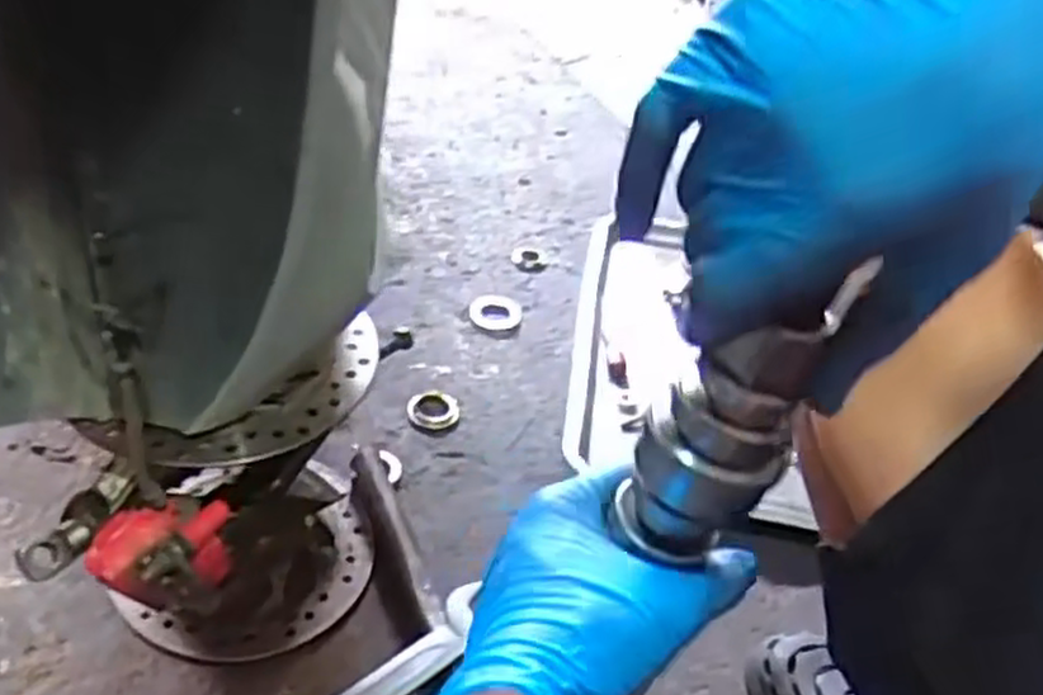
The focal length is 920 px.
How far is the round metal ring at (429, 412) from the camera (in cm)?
89.5
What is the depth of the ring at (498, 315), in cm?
101.5
